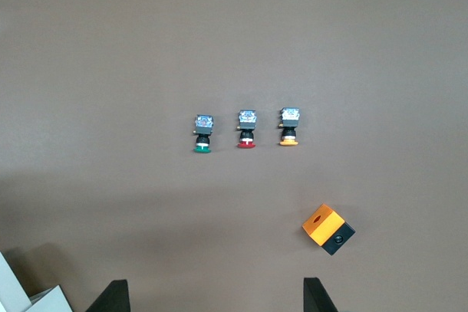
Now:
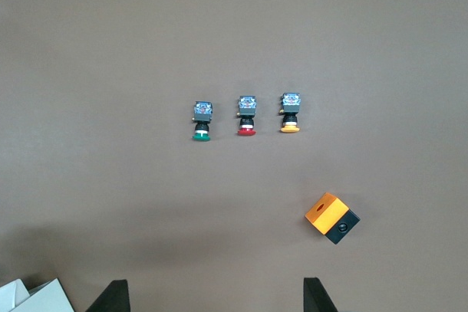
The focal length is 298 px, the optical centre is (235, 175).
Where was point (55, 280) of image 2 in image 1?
[57, 287]
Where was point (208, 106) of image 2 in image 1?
[209, 119]
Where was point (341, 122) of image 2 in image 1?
[338, 136]
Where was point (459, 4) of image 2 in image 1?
[452, 24]
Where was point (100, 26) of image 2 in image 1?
[103, 39]
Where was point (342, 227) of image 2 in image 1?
[338, 239]
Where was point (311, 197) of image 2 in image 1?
[308, 208]
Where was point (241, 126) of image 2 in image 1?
[241, 139]
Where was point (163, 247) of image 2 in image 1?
[163, 256]
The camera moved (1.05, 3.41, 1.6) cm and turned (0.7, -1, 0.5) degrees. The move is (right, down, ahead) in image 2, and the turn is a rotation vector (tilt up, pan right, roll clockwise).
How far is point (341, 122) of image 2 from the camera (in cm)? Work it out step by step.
In image 1: (338, 136)
Lens distortion: small
With the camera's turn undone = (338, 136) rotated by (-0.7, 1, -0.5) degrees = (343, 139)
Parallax in y = 139 − 122 = 17 px
Pixels from centre = 139 − 175 = -36 px
Depth = (focal length × move down − pixels from centre × move ahead) / parallax = (298 × 3.41 − (-36) × 1.6) / 17 = (1016.18 − (-57.6)) / 17 = 1073.78 / 17 = 63.2 cm
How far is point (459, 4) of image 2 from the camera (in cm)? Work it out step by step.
In image 1: (452, 24)
Lens distortion: small
With the camera's turn undone = (452, 24) rotated by (-0.7, 1, -0.5) degrees = (457, 25)
Parallax in y = 25 − 4 = 21 px
Pixels from centre = 25 − 175 = -150 px
Depth = (focal length × move down − pixels from centre × move ahead) / parallax = (298 × 3.41 − (-150) × 1.6) / 21 = (1016.18 − (-240)) / 21 = 1256.18 / 21 = 59.8 cm
